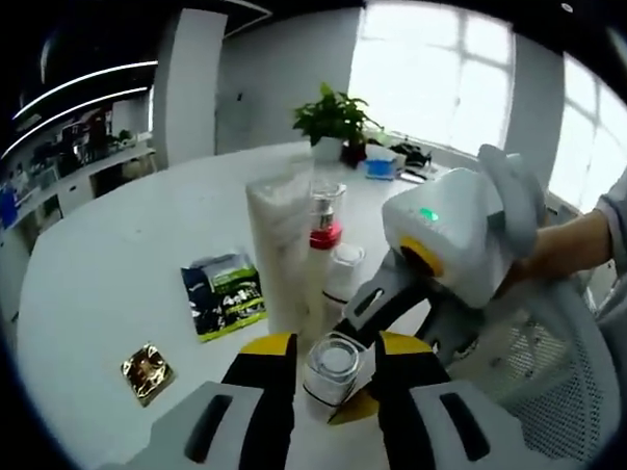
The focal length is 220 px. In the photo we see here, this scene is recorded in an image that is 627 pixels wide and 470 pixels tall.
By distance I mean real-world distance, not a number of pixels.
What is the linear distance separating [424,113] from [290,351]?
7.915 feet

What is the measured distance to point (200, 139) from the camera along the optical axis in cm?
238.8

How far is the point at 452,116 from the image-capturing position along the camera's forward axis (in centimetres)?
164.7

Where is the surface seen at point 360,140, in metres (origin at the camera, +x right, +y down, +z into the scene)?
(0.213, -0.443, 0.953)

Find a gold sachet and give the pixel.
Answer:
(147, 371)

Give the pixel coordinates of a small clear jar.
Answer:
(335, 369)

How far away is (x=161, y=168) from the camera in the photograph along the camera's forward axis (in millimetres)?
2197

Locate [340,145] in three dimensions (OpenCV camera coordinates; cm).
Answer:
(12.1, -42.1, 96.7)

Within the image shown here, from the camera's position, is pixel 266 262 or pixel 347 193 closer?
pixel 266 262

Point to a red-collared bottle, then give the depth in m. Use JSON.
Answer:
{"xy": [323, 229], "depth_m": 0.182}

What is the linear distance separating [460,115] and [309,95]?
5.613ft

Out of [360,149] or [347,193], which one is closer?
[347,193]

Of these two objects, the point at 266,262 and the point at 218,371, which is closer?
the point at 266,262

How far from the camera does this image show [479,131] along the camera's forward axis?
1.550 m

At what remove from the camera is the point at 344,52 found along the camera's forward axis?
184.5 cm

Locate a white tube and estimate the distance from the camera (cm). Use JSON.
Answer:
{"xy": [280, 244], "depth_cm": 13.4}

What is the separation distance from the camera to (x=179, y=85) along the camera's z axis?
1726 mm

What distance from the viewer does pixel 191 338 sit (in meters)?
0.214

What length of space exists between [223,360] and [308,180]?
0.203 metres

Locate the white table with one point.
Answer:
[110,255]

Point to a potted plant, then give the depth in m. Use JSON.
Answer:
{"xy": [335, 114], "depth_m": 0.888}

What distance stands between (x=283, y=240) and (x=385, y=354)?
8.7 cm

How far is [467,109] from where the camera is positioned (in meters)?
1.526
